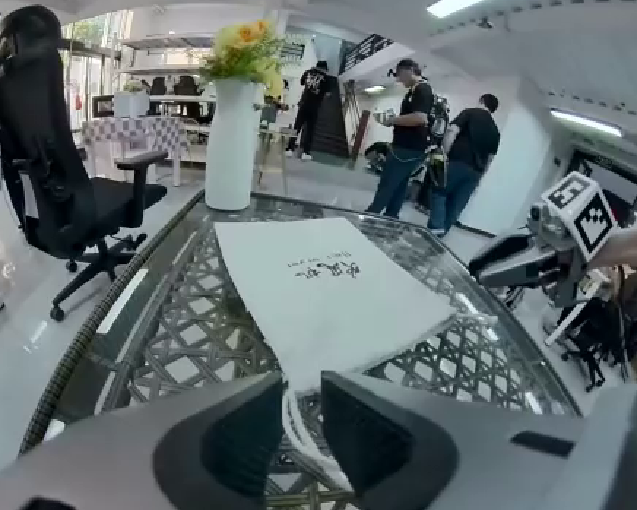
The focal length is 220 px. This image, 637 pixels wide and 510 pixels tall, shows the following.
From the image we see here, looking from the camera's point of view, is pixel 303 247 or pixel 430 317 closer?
pixel 430 317

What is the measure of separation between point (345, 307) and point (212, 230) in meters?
0.250

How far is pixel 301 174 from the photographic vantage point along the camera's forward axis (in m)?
3.702

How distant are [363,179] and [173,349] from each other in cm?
421.6

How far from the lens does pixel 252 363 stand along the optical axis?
18.1 centimetres

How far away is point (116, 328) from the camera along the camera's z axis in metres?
0.153

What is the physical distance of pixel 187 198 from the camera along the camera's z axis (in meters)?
1.981

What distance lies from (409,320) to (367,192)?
398.0cm

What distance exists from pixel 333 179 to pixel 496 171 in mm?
2819

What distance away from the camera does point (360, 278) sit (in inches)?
12.16

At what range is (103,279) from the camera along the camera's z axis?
87.6 centimetres

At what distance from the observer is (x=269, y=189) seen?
107.87 inches

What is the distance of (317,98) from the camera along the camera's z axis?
10.025 ft

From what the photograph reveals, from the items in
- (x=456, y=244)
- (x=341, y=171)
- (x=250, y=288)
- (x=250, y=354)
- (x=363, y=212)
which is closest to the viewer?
(x=250, y=354)

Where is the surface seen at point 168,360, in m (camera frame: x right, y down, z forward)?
(-0.130, 0.092, 0.155)

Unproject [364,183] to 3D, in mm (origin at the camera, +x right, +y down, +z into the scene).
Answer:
(870, -1346, 4030)

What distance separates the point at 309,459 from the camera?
12.2 centimetres

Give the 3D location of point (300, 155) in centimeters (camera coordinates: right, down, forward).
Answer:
(-29.9, -172.7, 363.9)

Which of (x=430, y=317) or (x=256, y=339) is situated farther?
(x=430, y=317)

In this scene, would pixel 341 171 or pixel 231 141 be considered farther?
pixel 341 171

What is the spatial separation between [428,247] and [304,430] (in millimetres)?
489

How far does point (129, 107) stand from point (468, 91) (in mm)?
5272

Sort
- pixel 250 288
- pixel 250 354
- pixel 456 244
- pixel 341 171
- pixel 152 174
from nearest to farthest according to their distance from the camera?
pixel 250 354 < pixel 250 288 < pixel 152 174 < pixel 456 244 < pixel 341 171
